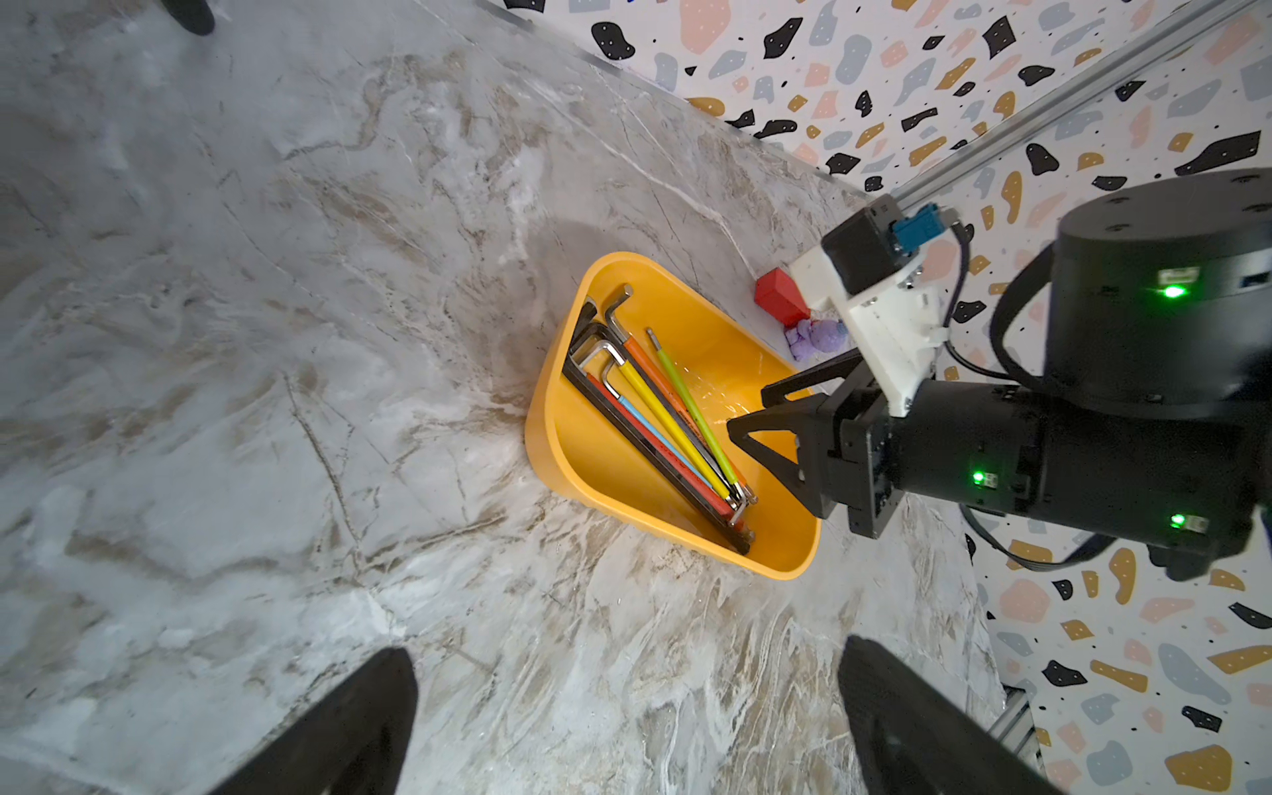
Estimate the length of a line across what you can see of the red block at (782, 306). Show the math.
Real size ~ 5.9 cm
Edges: (765, 274), (792, 325)
Apparent size = sqrt((792 - 765)**2 + (325 - 274)**2) = 58 px
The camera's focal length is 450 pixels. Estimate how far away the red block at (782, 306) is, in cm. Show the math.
Distance from the camera = focal length * real size / apparent size = 450 * 5.9 / 58 = 45.8 cm
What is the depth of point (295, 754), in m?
0.066
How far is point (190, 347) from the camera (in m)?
0.215
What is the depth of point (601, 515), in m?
0.320
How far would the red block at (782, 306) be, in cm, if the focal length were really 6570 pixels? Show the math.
Distance from the camera = focal length * real size / apparent size = 6570 * 5.9 / 58 = 668.3 cm
